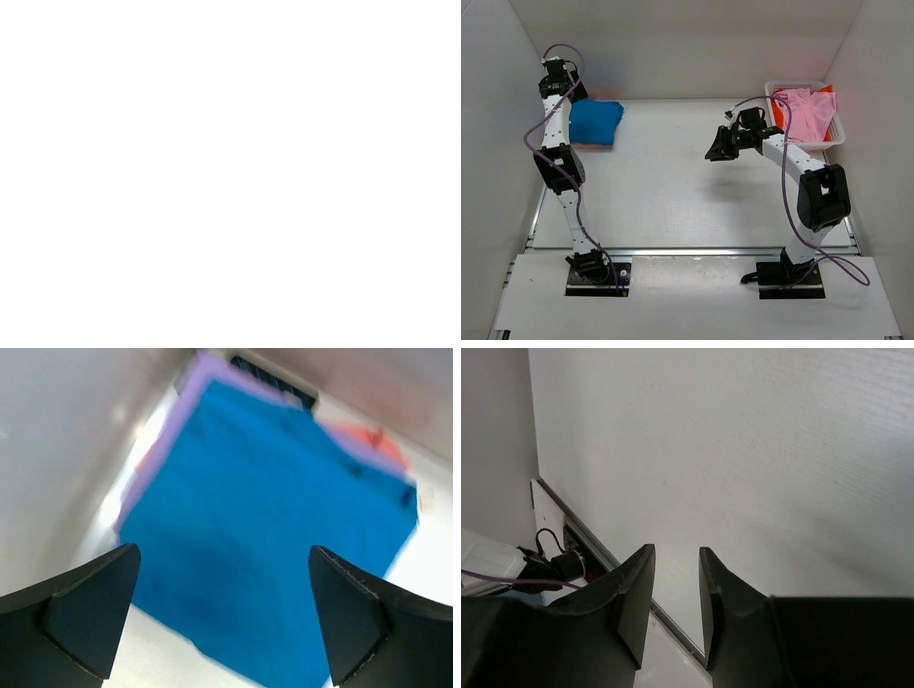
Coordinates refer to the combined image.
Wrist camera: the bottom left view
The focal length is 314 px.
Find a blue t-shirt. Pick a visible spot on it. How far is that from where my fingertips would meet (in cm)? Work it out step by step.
Where the fingertips would meet: at (222, 552), depth ≈ 14.9 cm
Blue t-shirt: at (265, 521), depth ≈ 32.3 cm
Forward = object depth − fingertip depth = 32.3 − 14.9 = 17.4 cm
Right of the fingertips ≈ 3.7 cm
Down from the fingertips ≈ -1.1 cm
Distance = √(forward² + right² + down²) = √(17.4² + 3.7² + (-1.1)²) = 17.8 cm
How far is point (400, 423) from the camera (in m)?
0.347
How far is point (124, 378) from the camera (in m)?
0.333
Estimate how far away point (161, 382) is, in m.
0.364
